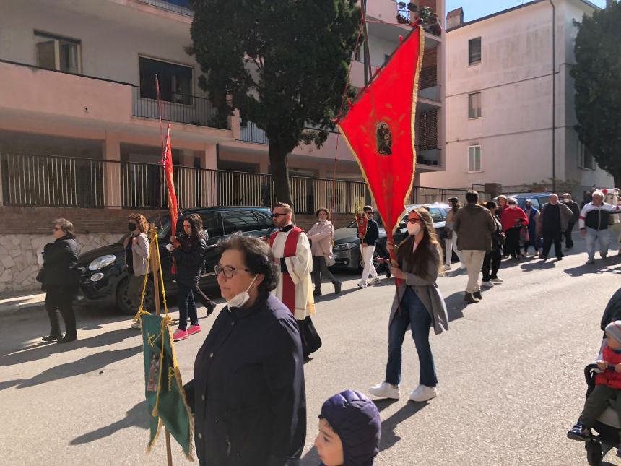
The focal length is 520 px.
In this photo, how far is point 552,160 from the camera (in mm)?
28750

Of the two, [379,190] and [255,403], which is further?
[379,190]

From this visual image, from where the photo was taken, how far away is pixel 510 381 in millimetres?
4875

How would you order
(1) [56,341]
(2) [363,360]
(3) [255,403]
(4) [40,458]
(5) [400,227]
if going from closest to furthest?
1. (3) [255,403]
2. (4) [40,458]
3. (2) [363,360]
4. (1) [56,341]
5. (5) [400,227]

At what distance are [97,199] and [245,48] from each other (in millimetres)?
5537

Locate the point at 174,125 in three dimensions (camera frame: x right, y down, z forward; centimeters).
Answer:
(-380, -301, 1445)

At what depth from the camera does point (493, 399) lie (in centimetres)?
446

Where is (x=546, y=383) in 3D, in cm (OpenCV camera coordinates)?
(219, 140, 480)

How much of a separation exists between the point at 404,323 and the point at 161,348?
8.43 feet

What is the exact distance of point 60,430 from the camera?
4090mm

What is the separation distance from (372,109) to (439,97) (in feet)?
76.4

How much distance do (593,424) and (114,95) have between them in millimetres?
13151

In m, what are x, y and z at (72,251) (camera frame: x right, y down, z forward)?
(-3.17, 0.25, 6.89)

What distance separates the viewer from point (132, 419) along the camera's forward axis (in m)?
4.29

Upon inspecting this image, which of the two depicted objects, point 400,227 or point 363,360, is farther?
point 400,227

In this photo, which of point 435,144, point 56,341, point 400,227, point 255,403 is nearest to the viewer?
point 255,403

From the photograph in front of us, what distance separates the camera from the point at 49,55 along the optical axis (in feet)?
46.5

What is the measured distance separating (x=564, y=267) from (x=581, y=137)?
1911 cm

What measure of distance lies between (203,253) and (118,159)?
9.30m

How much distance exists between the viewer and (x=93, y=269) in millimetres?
8625

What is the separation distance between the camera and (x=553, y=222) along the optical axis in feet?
42.7

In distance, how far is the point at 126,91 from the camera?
44.7 ft

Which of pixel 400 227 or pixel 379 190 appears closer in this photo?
pixel 379 190
